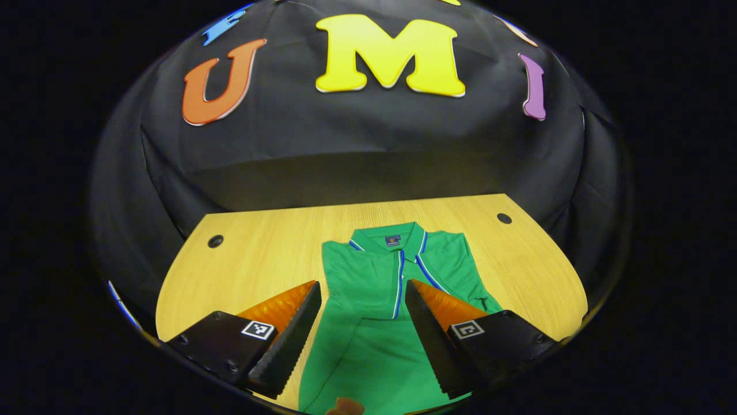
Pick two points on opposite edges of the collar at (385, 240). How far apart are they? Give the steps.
Actual span ≈ 15.7 cm
Endpoints: (350, 240), (426, 240)
Span in pixels = 426 - 350 = 76 px
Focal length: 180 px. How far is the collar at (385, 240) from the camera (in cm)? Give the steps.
Depth = focal length · actual span / span in pixels = 180 · 15.7 / 76 = 37.2 cm
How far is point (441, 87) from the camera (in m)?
0.294
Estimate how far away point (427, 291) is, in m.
0.119
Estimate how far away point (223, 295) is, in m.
0.241
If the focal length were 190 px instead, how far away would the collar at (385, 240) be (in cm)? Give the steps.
Depth = focal length · actual span / span in pixels = 190 · 15.7 / 76 = 39.2 cm
